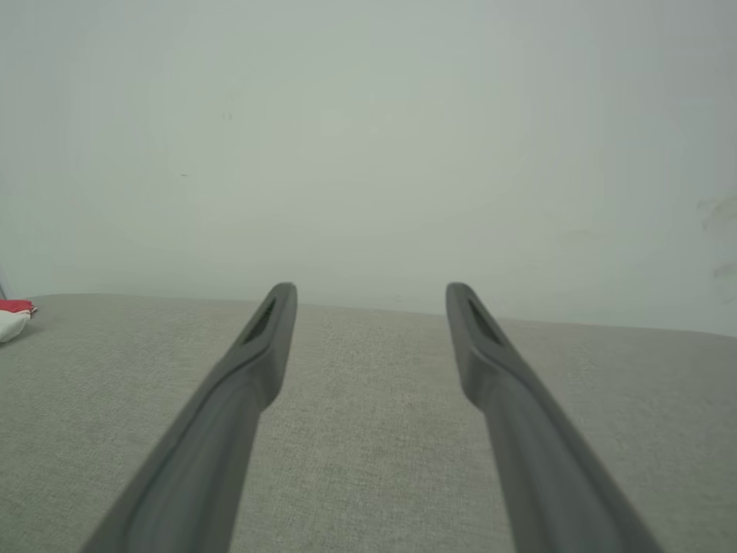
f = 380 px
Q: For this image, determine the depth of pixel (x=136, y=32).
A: 57.8cm
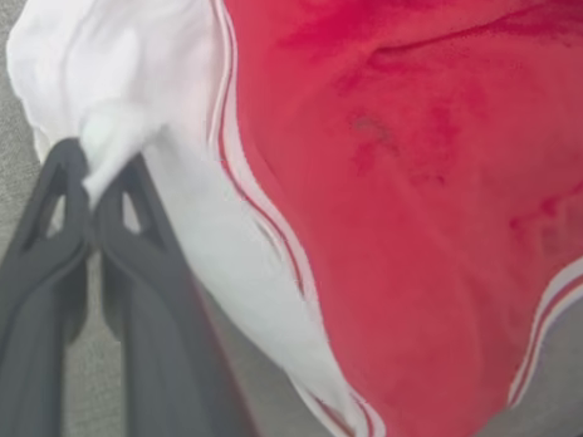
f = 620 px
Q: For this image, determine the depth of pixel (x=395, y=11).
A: 23.2cm
